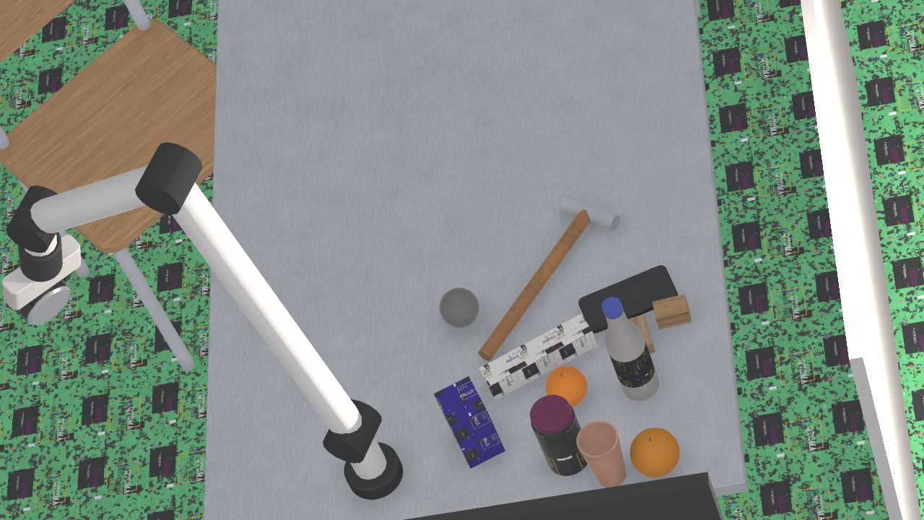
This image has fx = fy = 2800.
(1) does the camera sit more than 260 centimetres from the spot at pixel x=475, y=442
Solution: yes
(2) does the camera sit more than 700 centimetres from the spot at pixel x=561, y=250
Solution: no
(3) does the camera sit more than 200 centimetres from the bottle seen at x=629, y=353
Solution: yes
